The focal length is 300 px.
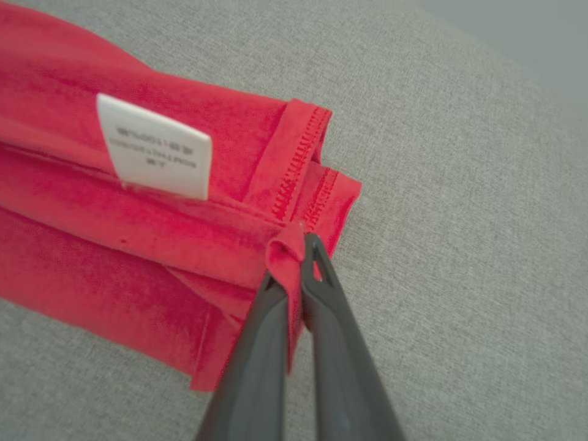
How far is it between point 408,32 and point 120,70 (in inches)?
8.90

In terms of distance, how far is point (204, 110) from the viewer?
0.418 ft

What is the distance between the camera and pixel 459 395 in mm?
140

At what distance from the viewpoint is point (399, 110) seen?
7.81 inches

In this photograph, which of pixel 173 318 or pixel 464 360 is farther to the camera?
pixel 464 360

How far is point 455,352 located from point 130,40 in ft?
0.777

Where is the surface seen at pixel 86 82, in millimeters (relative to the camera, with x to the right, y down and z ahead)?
(-87, -58, 122)

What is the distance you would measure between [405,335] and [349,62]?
17.2 centimetres

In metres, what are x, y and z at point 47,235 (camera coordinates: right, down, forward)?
(-0.099, 0.006, 0.117)

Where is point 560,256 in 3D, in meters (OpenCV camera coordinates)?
(0.169, 0.023, 0.190)

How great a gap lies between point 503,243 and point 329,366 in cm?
16.8

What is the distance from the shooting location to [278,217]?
4.48 inches

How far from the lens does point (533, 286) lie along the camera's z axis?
0.572ft

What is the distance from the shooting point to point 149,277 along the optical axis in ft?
0.394

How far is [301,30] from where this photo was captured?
8.01 inches

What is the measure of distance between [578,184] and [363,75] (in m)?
0.184

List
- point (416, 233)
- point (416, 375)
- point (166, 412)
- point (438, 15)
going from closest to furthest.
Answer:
1. point (166, 412)
2. point (416, 375)
3. point (416, 233)
4. point (438, 15)

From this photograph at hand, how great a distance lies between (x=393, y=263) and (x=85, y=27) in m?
0.210

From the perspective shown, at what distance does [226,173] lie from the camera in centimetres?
12.6

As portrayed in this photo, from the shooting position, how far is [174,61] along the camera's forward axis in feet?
0.540

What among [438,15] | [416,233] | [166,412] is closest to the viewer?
[166,412]

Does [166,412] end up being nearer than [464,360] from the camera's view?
Yes
